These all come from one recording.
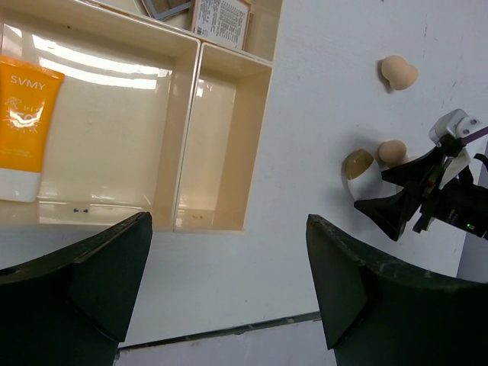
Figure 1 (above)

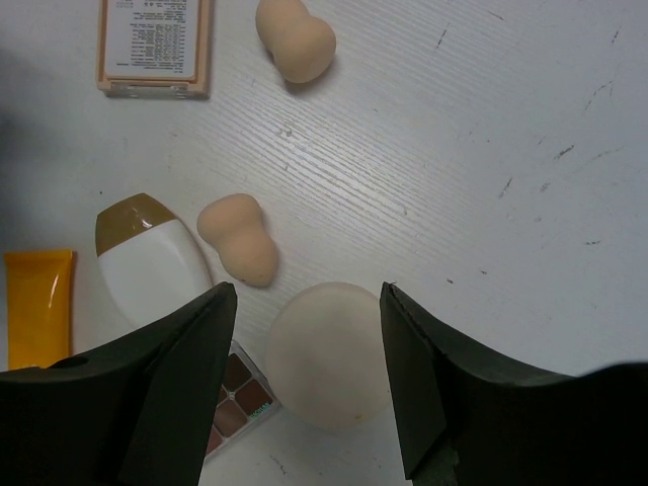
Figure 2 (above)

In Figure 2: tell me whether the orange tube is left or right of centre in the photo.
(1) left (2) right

(1)

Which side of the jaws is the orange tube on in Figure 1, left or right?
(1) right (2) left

(2)

